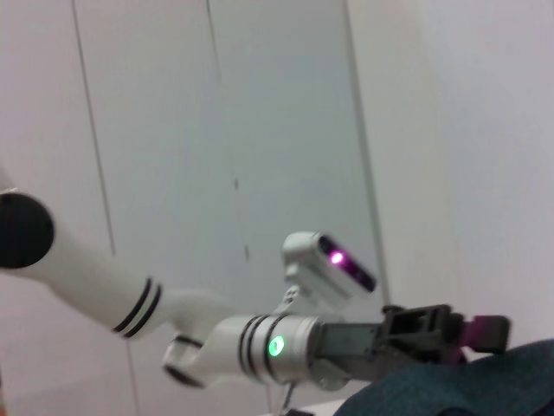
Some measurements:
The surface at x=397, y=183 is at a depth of 1.31 m.
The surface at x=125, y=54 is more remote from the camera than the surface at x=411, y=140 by 0.28 m.
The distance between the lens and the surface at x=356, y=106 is 1.48 m.
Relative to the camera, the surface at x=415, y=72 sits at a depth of 1.10 m.
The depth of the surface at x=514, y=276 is 0.88 m.
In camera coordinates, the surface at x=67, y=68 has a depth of 1.46 m.
